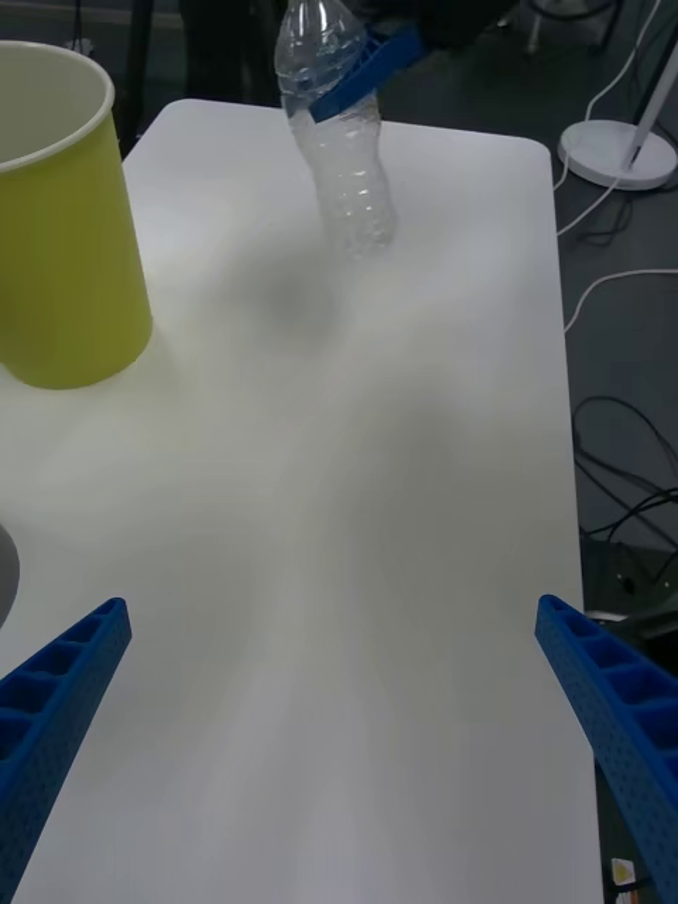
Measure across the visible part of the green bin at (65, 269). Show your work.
Real size ≈ 27.8 cm
Opposite edges: (76, 54), (76, 389)
Size in the image = 389 − 54 = 335 px
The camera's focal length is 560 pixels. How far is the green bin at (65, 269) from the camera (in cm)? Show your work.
Depth = focal length × real size ÷ size in the image = 560 × 27.8 ÷ 335 = 46.5 cm
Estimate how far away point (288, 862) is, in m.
0.340
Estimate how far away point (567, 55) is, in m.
2.842
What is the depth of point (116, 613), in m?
0.157
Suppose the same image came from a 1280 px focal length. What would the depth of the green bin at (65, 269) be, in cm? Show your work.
Depth = focal length × real size ÷ size in the image = 1280 × 27.8 ÷ 335 = 106.2 cm
